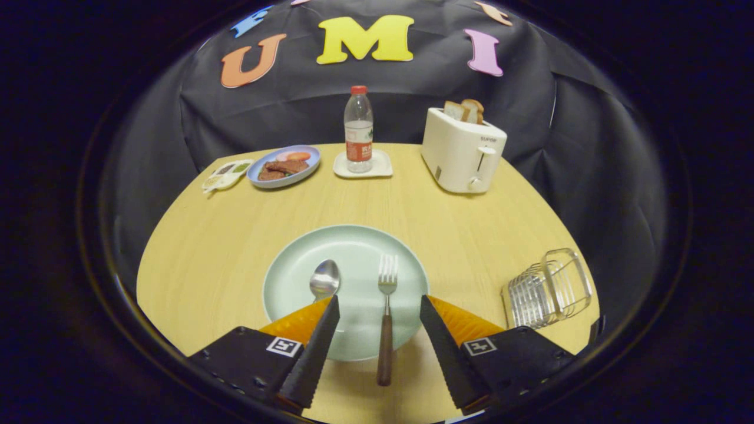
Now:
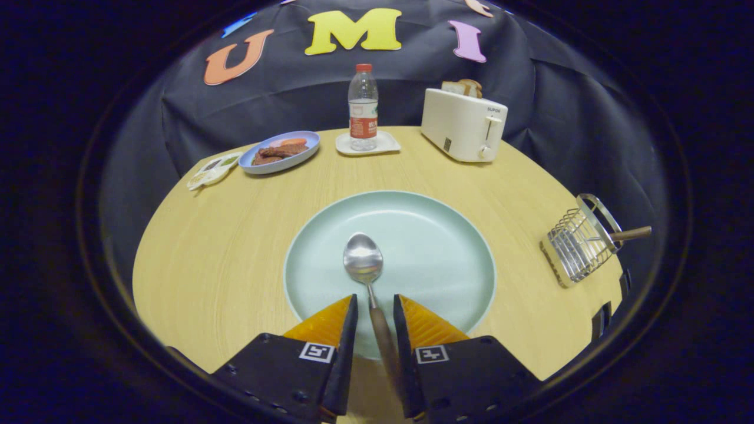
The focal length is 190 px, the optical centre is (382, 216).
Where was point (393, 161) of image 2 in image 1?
[382, 187]
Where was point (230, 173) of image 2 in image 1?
[240, 181]
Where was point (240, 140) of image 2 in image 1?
[254, 144]
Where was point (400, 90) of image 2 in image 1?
[410, 104]
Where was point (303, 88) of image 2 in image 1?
[314, 98]
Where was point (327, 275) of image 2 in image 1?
[298, 291]
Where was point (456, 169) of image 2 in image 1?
[442, 200]
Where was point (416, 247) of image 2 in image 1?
[369, 278]
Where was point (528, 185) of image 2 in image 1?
[518, 219]
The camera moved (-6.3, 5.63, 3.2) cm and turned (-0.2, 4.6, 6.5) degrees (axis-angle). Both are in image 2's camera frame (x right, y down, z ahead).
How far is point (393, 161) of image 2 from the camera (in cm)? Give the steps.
In image 1: (382, 187)
Lens distortion: too large to triangulate
Depth ≈ 36.7 cm
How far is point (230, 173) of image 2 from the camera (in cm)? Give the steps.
In image 1: (240, 181)
Lens distortion: too large to triangulate
Depth ≈ 34.4 cm
